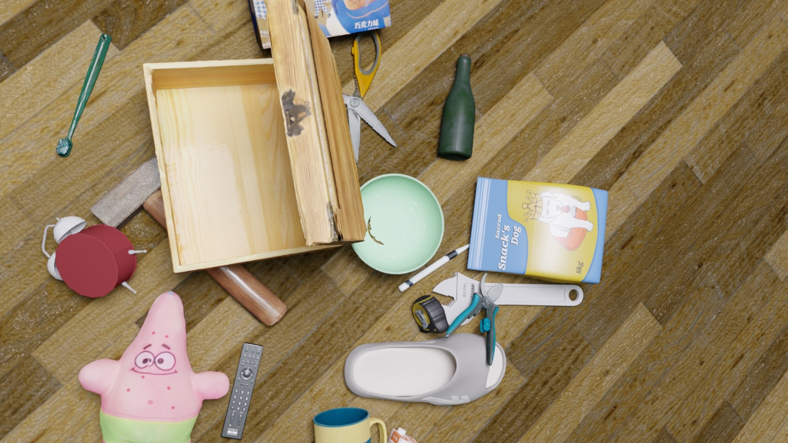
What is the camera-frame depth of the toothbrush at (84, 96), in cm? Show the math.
Edge pixels: (106, 33), (60, 156)
Actual size across the line of sight ≈ 18.9 cm
Size in the image = √((106 - 60)² + (156 - 33)²) = 131 px
Focal length ≈ 560 px
Distance from the camera = focal length × actual size / size in the image = 560 × 18.9 / 131 = 80.8 cm
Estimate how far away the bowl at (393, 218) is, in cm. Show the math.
Edge pixels: (396, 173), (397, 274)
Actual size across the line of sight ≈ 15.7 cm
Size in the image = √((397 - 396)² + (274 - 173)²) = 101 px
Distance from the camera = focal length × actual size / size in the image = 560 × 15.7 / 101 = 87.0 cm
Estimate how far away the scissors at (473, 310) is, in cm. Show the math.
Edge pixels: (486, 274), (445, 337)
Actual size across the line of sight ≈ 11.8 cm
Size in the image = √((486 - 445)² + (337 - 274)²) = 75 px
Distance from the camera = focal length × actual size / size in the image = 560 × 11.8 / 75 = 88.1 cm
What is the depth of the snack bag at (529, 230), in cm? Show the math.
Edge pixels: (471, 221), (604, 235)
Actual size across the line of sight ≈ 21.9 cm
Size in the image = √((604 - 471)² + (235 - 221)²) = 134 px
Distance from the camera = focal length × actual size / size in the image = 560 × 21.9 / 134 = 91.5 cm
